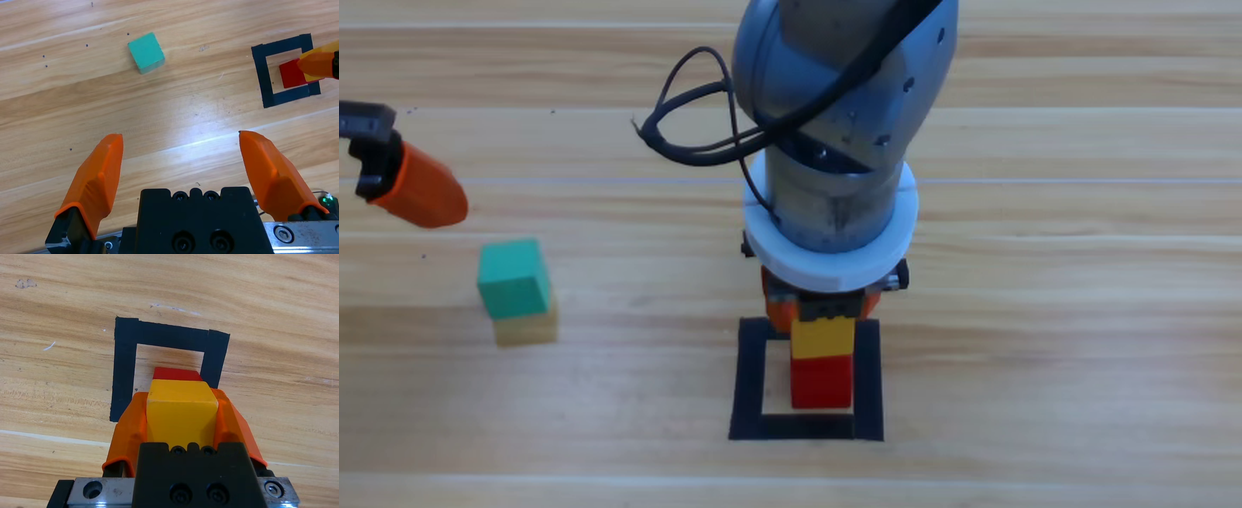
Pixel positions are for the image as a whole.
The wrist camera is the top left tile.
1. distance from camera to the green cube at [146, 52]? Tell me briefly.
29.0 centimeters.
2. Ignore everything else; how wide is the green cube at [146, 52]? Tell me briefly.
About 4.2 centimeters across.
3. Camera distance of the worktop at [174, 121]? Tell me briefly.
Looks like 34.1 centimeters.
